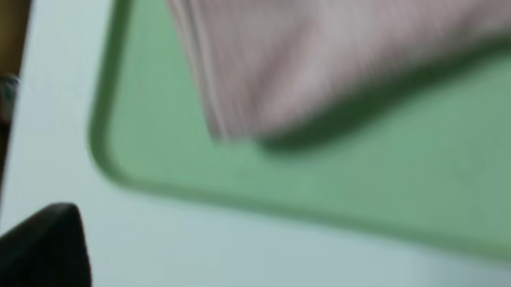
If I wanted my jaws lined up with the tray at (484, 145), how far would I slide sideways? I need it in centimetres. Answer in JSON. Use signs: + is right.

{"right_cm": 7.4}

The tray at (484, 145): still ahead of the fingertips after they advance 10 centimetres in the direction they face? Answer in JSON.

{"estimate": true}

